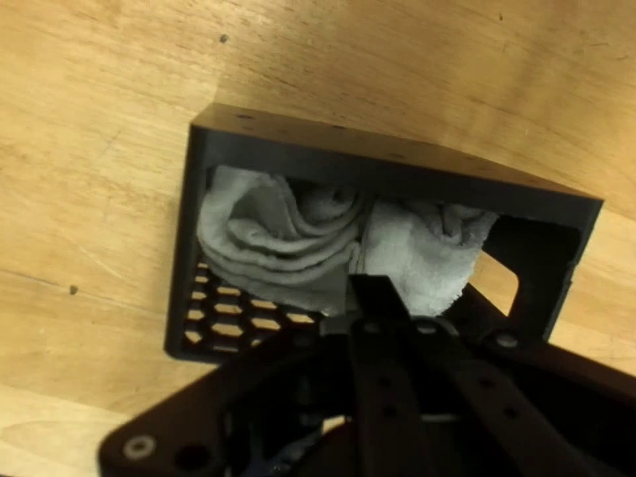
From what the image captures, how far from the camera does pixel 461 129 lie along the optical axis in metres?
0.288

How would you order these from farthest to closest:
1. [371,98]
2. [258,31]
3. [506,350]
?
1. [371,98]
2. [258,31]
3. [506,350]

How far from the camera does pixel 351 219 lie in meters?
0.216

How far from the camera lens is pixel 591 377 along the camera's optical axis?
110mm

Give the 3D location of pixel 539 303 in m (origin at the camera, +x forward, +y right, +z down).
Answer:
(0.182, 0.080, 0.023)

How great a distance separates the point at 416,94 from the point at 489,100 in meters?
0.043

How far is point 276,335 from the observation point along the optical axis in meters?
0.123

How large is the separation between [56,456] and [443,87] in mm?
341

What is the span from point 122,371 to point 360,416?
0.852 ft

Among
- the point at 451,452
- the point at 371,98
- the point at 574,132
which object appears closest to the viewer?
the point at 451,452

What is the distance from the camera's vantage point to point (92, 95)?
25.1cm

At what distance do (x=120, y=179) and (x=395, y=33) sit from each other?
0.170 metres

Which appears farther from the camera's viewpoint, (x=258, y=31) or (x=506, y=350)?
(x=258, y=31)

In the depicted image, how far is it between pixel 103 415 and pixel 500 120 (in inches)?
12.18

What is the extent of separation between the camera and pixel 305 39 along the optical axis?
0.259 metres

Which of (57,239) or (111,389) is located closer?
(57,239)

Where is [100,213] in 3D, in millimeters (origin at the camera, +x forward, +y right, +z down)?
(271, -125, -14)

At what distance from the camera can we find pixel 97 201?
0.880 ft

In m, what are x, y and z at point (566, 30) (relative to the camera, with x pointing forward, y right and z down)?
(0.280, 0.136, -0.115)

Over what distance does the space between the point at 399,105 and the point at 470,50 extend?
0.155ft

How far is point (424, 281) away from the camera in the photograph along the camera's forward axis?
0.681ft

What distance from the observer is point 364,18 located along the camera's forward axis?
26.1 cm

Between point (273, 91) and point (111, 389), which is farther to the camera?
point (111, 389)
